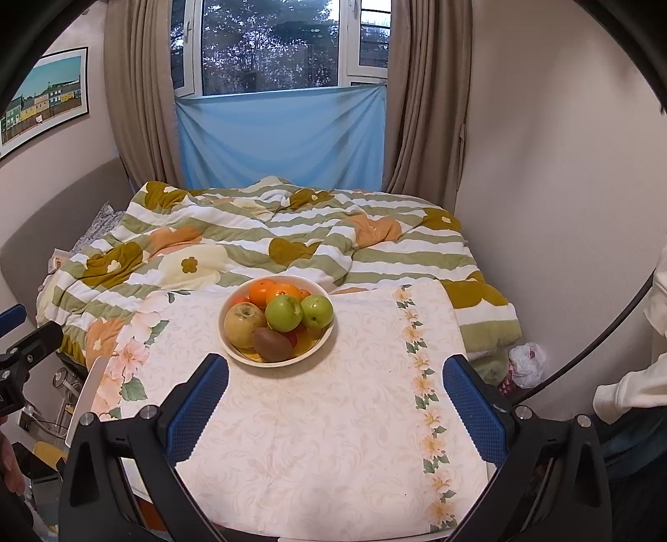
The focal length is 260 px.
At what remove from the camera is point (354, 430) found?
0.998 ft

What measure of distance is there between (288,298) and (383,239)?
712 mm

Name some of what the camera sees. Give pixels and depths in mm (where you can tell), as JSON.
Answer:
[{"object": "bowl", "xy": [232, 348], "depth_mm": 374}, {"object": "window", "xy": [271, 46]}, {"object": "yellowish apple", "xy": [245, 325], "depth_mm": 360}, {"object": "brown kiwi", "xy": [272, 343], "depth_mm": 342}]

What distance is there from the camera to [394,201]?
1265 mm

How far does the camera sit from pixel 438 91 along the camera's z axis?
0.99 m

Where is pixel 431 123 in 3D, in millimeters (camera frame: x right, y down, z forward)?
(541, -893, 1137)

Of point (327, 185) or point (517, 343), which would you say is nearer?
point (517, 343)

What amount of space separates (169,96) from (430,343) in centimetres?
168.0

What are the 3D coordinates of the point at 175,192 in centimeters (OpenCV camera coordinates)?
(-75.0, -43.5, 98.5)

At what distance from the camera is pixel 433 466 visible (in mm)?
256

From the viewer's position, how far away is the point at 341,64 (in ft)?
3.46

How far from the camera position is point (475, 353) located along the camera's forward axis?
57.0 centimetres

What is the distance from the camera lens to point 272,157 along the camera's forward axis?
143.0 cm

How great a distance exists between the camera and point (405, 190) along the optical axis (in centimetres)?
142.4

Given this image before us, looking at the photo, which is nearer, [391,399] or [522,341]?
[391,399]

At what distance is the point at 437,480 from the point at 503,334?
457 millimetres

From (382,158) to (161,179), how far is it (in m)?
1.43

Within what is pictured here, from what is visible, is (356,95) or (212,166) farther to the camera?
(212,166)
